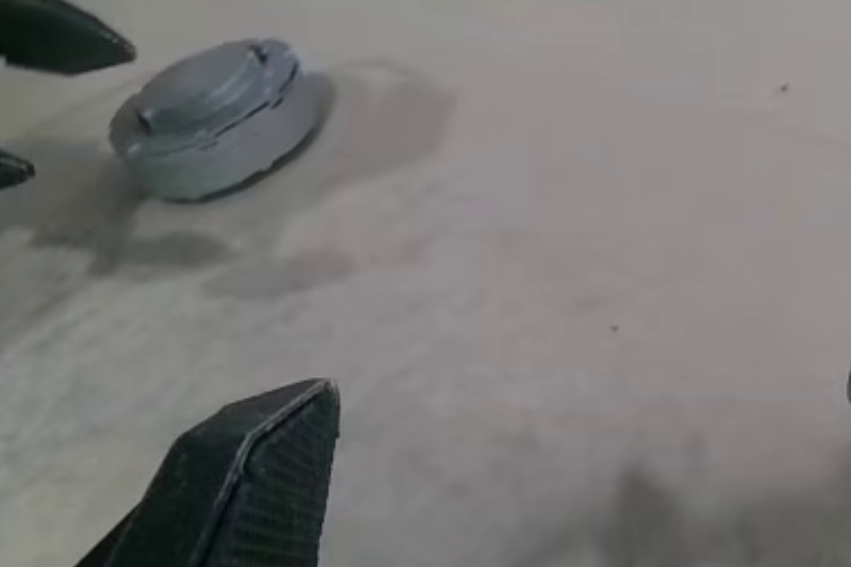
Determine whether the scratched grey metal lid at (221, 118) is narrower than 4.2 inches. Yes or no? yes
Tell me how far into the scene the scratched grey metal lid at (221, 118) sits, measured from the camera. roughly 14.0 inches
